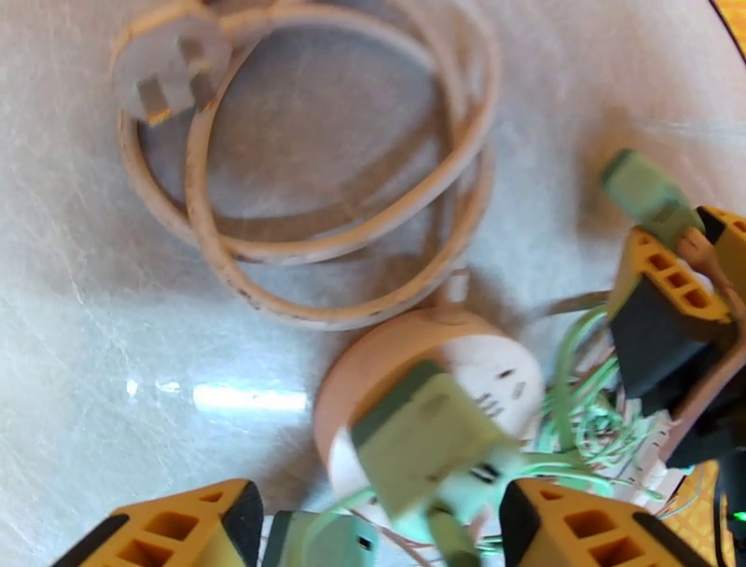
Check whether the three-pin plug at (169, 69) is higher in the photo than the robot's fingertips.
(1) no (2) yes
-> 2
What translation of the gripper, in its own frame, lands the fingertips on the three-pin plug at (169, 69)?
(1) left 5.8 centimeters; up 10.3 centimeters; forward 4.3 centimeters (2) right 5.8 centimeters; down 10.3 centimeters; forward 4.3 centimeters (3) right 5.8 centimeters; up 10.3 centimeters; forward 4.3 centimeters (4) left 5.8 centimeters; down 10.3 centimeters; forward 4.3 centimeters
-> 1
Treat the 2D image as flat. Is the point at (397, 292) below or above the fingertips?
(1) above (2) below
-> 1
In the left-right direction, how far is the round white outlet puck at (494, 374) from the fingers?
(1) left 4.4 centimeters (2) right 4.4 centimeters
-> 2
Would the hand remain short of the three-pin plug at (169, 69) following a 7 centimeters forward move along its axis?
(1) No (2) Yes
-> 1
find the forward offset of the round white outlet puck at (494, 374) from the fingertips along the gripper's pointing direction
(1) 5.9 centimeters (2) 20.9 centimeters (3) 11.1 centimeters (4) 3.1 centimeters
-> 1
